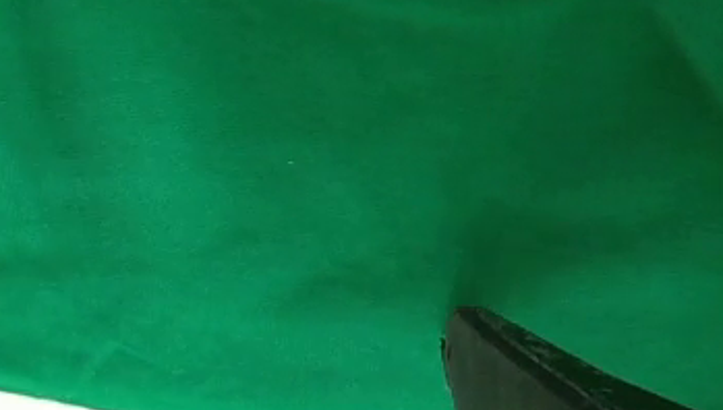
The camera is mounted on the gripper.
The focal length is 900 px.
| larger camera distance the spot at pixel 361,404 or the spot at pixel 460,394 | the spot at pixel 361,404 |
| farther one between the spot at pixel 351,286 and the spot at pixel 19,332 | the spot at pixel 19,332 |
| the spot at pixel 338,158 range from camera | 15.5 cm |
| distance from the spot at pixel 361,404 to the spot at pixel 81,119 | 8.2 cm |
